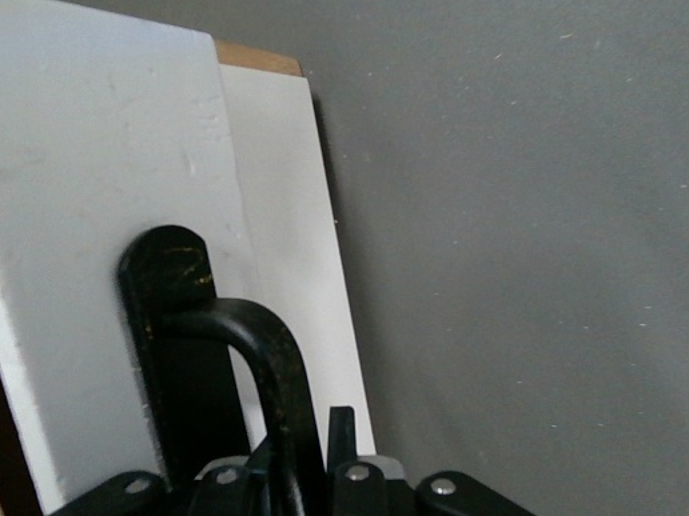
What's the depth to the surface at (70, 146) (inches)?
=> 4.4
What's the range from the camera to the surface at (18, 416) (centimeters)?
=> 10.4
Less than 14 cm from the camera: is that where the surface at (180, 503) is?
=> yes
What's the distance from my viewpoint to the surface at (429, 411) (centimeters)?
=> 29.2
